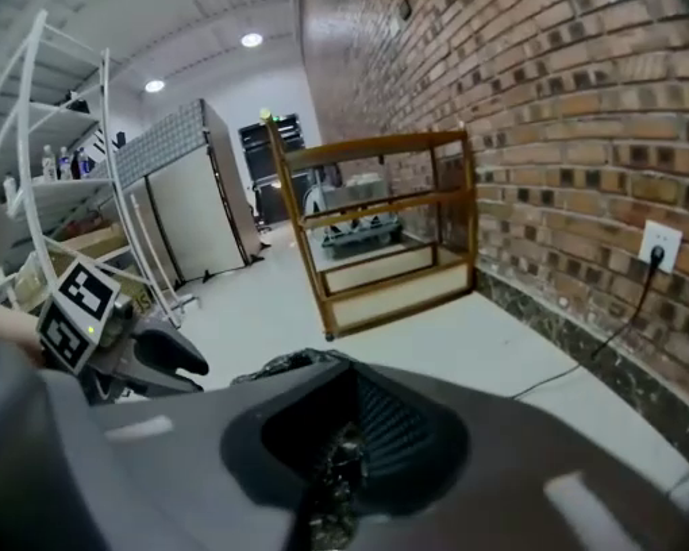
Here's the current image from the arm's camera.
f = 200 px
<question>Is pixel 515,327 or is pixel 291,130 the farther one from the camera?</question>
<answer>pixel 291,130</answer>
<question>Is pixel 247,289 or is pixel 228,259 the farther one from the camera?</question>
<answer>pixel 228,259</answer>
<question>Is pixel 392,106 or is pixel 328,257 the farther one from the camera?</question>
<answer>pixel 328,257</answer>
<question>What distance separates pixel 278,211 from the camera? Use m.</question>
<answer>4.97 m</answer>
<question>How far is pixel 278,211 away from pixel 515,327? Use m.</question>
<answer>5.29 m</answer>
